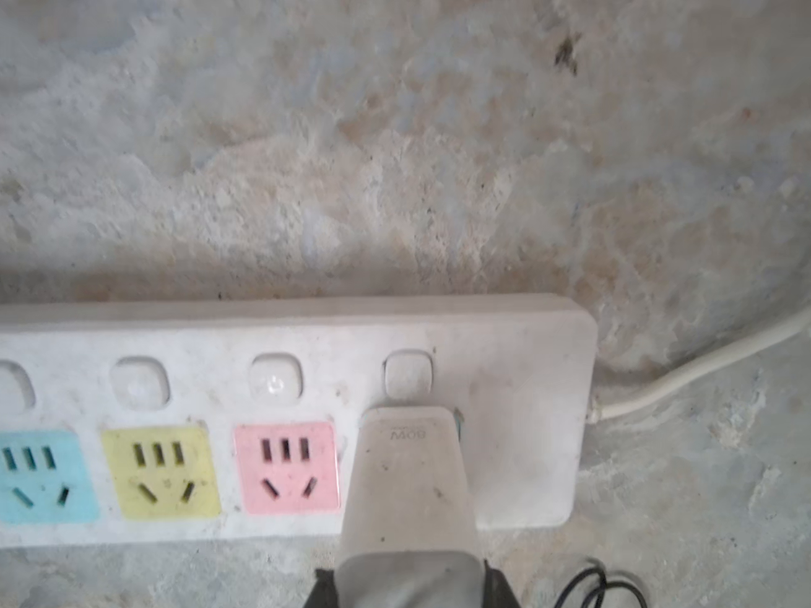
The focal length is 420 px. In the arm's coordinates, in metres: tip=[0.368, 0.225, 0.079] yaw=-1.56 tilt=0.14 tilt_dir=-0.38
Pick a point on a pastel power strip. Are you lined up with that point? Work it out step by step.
Pastel power strip: pixel (60, 423)
Where the gripper would land: (418, 590)
Gap right in the picture: about -0.102 m
Gap up in the picture: about 0.021 m
Picture right, in the arm's axes = (cos(yaw), sin(yaw)) = (cos(-1.56), sin(-1.56)) = (0.011, -1.000)
Picture up, in the arm's axes = (-sin(yaw), cos(yaw)) = (1.000, 0.011)
Move = gap right * picture right + gap up * picture up = -0.102 * (0.011, -1.000) + 0.021 * (1.000, 0.011) = (0.020, 0.102) m
New position = tip + move = (0.368, 0.225) + (0.020, 0.102) = (0.388, 0.327) m
Length of the move = sqrt(0.020^2 + 0.102^2) = 0.104 m
Lined up (within 0.02 m)? 0.104 >= 0.02, so no
